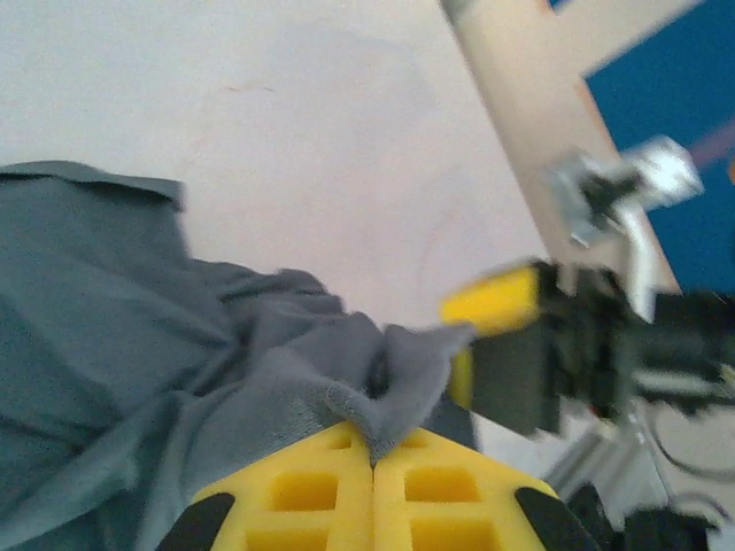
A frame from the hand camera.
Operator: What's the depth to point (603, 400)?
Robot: 19.5 centimetres
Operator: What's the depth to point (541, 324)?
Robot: 19.6 centimetres
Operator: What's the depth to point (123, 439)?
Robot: 21.9 centimetres
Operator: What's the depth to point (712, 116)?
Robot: 56.7 centimetres
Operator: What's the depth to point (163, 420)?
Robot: 22.9 centimetres
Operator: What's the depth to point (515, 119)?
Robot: 74.4 centimetres
